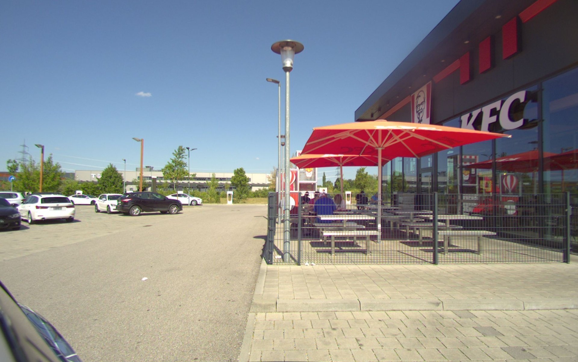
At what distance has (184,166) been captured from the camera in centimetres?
3180

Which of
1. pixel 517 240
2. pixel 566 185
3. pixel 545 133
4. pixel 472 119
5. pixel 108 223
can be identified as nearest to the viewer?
pixel 545 133

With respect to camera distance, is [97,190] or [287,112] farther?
[97,190]

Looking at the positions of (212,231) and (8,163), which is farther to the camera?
(8,163)

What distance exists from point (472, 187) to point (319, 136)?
52.4ft

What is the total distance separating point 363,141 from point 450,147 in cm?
228

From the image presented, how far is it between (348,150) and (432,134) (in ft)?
8.29

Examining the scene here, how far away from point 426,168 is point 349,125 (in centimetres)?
880

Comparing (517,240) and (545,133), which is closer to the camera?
(545,133)

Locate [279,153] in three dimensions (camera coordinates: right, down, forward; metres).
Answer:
(-0.22, -1.07, 12.30)

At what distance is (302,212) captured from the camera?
5348 mm

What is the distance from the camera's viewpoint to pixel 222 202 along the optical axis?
45.7 metres

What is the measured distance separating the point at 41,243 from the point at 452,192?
21.0m

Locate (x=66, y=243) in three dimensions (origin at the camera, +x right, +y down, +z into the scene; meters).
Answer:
(-6.94, 1.95, 9.54)

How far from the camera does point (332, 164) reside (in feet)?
45.8

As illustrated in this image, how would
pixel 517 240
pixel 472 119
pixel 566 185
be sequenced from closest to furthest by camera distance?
pixel 517 240, pixel 472 119, pixel 566 185

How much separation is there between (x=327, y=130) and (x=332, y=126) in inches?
29.6

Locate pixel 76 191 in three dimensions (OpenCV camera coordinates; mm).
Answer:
(-30620, 1569, 44259)

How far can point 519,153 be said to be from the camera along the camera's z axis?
1255cm

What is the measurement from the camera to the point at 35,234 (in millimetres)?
11492

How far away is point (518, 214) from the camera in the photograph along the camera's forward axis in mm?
13724

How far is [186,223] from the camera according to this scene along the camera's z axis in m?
15.1

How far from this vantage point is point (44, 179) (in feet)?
97.9
